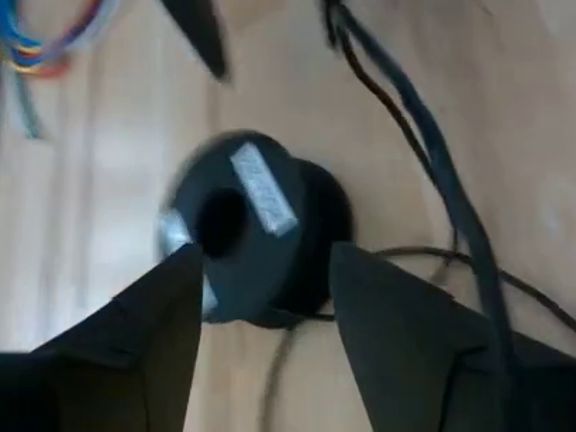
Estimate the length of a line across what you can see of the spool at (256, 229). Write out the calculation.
Actual size ≈ 6.0 cm
Opposite edges: (219, 323), (286, 153)
Size in the image = sqrt((286 - 219)^2 + (323 - 153)^2) = 183 px
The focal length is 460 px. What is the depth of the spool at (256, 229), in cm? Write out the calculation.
Depth = focal length * actual size / size in the image = 460 * 6.0 / 183 = 15.1 cm
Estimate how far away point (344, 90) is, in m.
0.181
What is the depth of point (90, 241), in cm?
28.6
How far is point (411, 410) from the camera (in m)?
0.070
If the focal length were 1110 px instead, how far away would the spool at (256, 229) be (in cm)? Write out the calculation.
Depth = focal length * actual size / size in the image = 1110 * 6.0 / 183 = 36.4 cm
